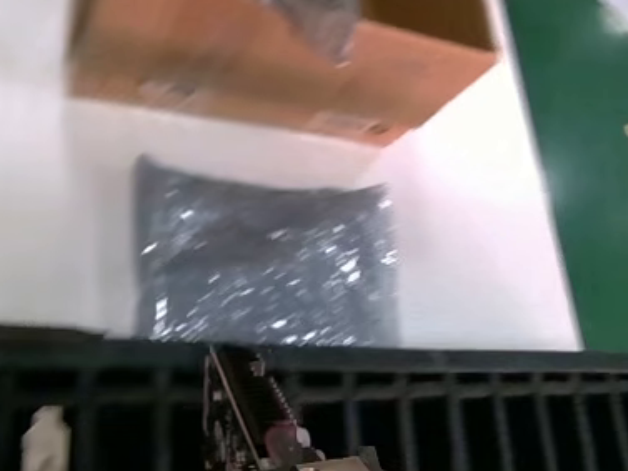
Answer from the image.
1. How much farther away does the surface at (605, 104) sit than the surface at (250, 268)? Roughly is fine.
162 cm.
2. Which object has the greater depth, the surface at (480, 123) or the surface at (597, 5)?
The surface at (597, 5).
3. Is the surface at (388, 148) out past 40 cm from the camera? Write 1 for yes and 0 for no.
1
4. Who is nearer to the camera, the surface at (462, 325) or the surface at (5, 227)?
The surface at (5, 227).
5. How far are the surface at (388, 148) and the surface at (605, 104) from each other? Roughly is fine.
175 cm.
6. Please give distance of the surface at (250, 268) from the surface at (597, 5). Roughly is fine.
223 cm.
7. Length of the straight line joining the surface at (462, 325) and the surface at (480, 123)? Roughly is fine.
24 cm.
